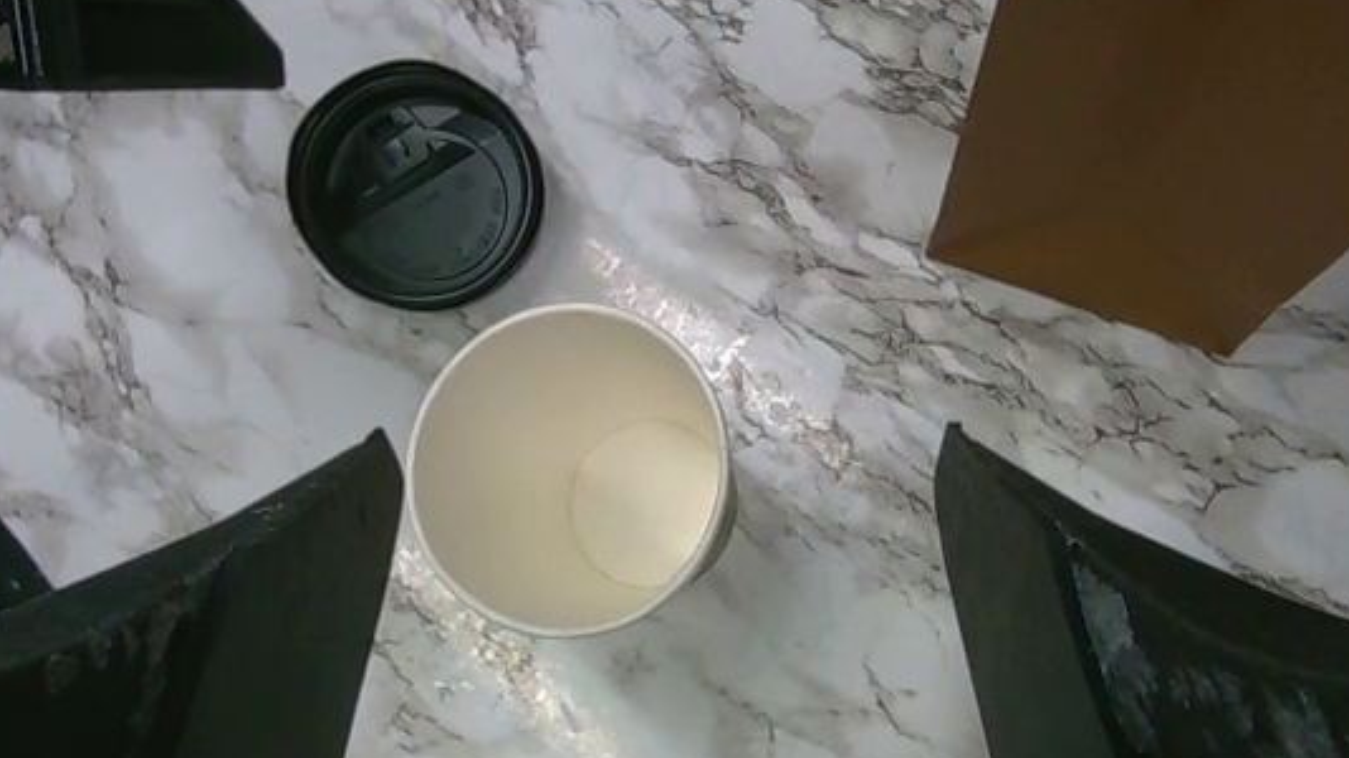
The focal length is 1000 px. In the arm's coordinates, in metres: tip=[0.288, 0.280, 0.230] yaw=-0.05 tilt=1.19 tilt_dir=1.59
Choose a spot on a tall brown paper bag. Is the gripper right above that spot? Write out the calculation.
Tall brown paper bag: pixel (1254, 1)
Where the gripper would land: (785, 571)
Offset right in the picture ≈ 0.117 m
Offset up in the picture ≈ 0.101 m
Picture right, in the arm's axes = (cos(yaw), sin(yaw)) = (cos(-0.05), sin(-0.05)) = (0.999, -0.050)
Picture up, in the arm's axes = (-sin(yaw), cos(yaw)) = (0.050, 0.999)
Move = offset right · picture right + offset up · picture up = 0.117 · (0.999, -0.050) + 0.101 · (0.050, 0.999) = (0.122, 0.095) m
Goal = tip + move = (0.288, 0.280) + (0.122, 0.095) = (0.410, 0.375) m
Length of the move = √(0.122² + 0.095²) = 0.155 m
Lined up (within 0.02 m)? 0.155 ≥ 0.02, so no
